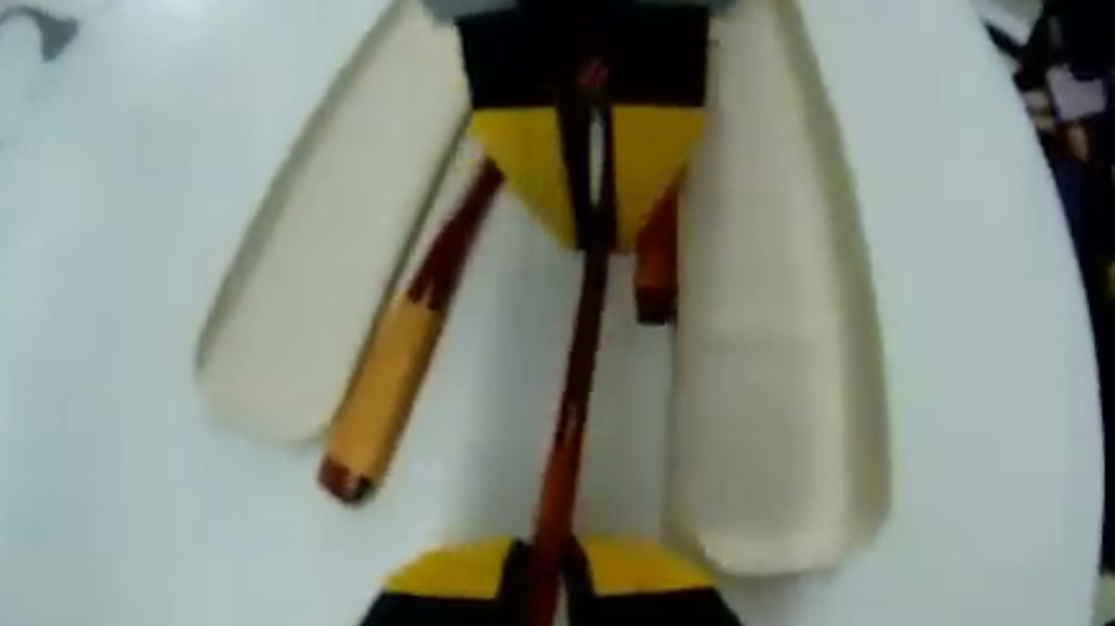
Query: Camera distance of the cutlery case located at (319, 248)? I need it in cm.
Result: About 14.9 centimeters.
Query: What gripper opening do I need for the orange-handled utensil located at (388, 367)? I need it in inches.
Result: About 0.6 inches.
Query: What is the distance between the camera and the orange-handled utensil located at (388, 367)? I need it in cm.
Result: About 13.0 centimeters.
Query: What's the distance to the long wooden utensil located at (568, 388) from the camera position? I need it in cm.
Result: About 12.9 centimeters.
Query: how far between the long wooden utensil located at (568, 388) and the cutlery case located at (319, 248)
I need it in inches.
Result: About 3.4 inches.
